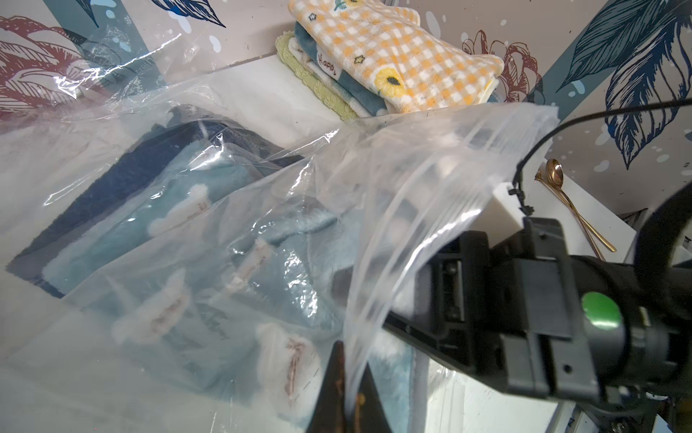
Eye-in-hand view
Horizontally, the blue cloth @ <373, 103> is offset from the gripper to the right.
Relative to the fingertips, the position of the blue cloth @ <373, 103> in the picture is higher.
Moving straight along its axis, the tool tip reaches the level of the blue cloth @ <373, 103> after 34.2cm.
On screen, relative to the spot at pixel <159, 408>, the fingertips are higher.
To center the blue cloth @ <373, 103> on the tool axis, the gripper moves 4.5cm to the right and 5.9cm up.
